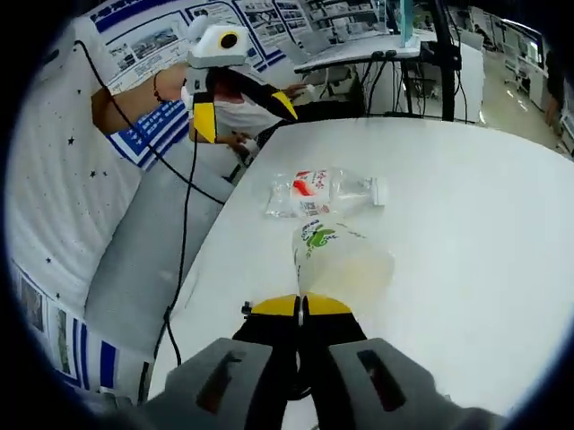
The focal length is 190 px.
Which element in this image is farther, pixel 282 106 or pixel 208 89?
pixel 282 106

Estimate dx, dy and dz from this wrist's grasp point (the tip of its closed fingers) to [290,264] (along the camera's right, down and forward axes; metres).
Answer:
(-0.020, 0.016, 0.104)

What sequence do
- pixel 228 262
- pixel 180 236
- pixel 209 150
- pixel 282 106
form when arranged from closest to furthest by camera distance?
1. pixel 282 106
2. pixel 228 262
3. pixel 180 236
4. pixel 209 150

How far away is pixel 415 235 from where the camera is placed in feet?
0.62

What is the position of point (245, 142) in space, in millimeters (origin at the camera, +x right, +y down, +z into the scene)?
(-250, -317, 850)

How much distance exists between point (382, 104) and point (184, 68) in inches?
66.12

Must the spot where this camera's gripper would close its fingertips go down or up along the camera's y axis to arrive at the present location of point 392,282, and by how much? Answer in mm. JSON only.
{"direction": "down", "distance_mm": 24}

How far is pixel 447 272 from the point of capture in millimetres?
149

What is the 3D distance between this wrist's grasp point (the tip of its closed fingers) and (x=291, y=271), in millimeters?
103

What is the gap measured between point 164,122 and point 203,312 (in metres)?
1.53

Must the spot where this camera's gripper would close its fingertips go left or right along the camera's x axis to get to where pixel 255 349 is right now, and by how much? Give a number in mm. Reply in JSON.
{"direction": "left", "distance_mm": 26}

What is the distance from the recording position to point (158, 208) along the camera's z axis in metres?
0.28

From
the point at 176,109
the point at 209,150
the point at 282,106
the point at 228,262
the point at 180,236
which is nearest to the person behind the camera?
the point at 282,106

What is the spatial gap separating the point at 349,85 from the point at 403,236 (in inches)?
81.94

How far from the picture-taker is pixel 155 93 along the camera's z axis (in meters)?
0.21

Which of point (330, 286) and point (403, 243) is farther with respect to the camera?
point (403, 243)

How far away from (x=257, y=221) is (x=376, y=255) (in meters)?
0.22

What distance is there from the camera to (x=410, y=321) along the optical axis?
0.460ft

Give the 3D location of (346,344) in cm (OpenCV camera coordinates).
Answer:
(1.8, 5.0, 5.5)

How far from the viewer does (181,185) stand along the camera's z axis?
30.8cm

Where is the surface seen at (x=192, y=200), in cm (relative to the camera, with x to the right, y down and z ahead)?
(-19.9, -1.6, 32.0)

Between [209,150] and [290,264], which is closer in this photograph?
[290,264]

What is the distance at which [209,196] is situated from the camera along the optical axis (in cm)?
33.9

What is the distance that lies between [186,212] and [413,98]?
2.33 metres

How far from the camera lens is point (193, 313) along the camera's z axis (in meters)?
0.24

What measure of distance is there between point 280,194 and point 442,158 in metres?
0.27

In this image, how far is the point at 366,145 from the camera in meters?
0.30
